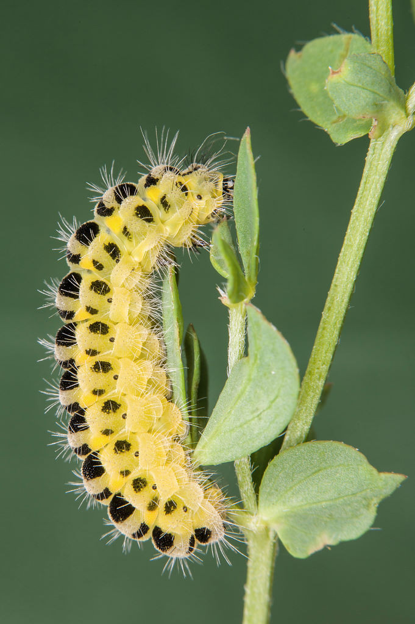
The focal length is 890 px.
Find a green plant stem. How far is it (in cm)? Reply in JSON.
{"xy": [344, 280], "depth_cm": 3.8}
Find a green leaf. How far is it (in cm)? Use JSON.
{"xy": [253, 397], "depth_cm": 3.7}
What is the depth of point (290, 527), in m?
0.039
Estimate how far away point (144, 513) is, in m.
0.046
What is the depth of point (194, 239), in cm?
4.9
